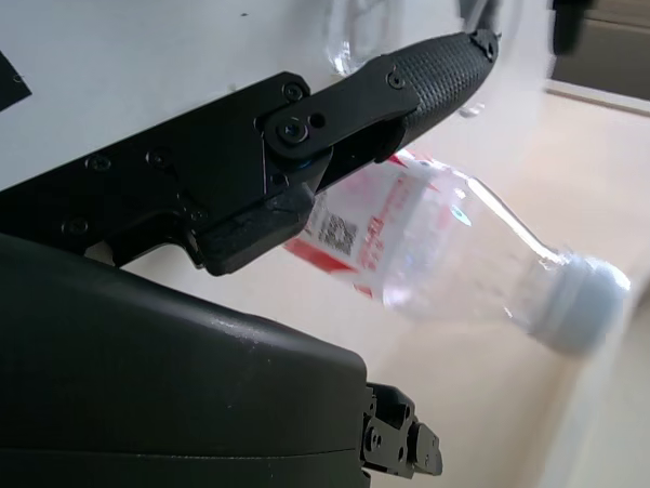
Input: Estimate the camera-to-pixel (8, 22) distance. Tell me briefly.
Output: The depth is 0.123 m.
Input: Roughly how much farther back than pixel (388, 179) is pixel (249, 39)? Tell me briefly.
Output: Estimated 0.055 m.
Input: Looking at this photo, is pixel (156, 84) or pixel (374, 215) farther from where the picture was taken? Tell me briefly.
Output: Looks like pixel (156, 84).
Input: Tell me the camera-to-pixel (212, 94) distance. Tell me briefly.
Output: About 0.188 m.
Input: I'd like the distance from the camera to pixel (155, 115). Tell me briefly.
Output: The depth is 0.170 m.
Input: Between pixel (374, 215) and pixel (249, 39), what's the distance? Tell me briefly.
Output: I get 0.110 m.
